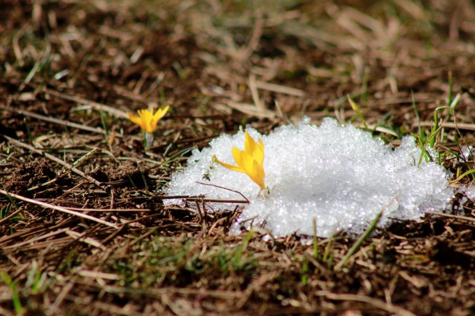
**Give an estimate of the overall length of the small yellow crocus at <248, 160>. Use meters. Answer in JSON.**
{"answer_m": 0.038}

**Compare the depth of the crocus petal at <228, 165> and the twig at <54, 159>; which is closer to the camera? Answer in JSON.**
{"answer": "crocus petal"}

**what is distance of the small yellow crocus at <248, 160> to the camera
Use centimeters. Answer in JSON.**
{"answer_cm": 38.0}

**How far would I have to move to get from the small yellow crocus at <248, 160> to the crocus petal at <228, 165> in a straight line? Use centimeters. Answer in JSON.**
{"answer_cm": 1.3}

